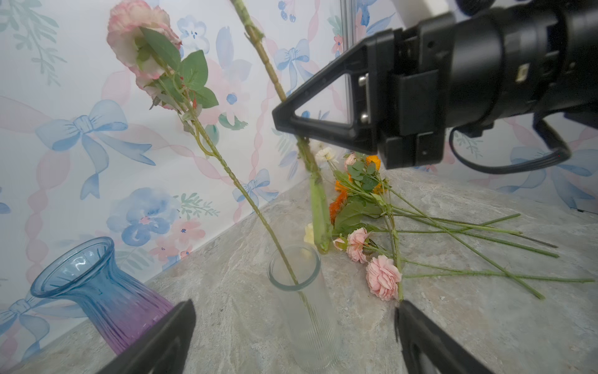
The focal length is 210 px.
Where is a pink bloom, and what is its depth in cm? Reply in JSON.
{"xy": [383, 275], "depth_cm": 38.2}
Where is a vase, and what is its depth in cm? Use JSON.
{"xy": [123, 308], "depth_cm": 35.8}
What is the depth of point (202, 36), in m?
0.510
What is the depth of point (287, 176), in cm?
78.9
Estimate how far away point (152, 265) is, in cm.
58.4
